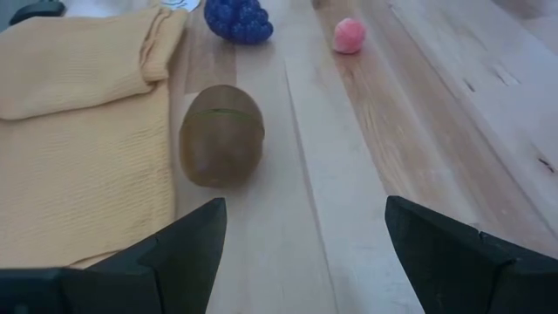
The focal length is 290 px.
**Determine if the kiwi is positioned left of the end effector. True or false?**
True.

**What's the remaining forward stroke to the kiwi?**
5.4 centimeters.

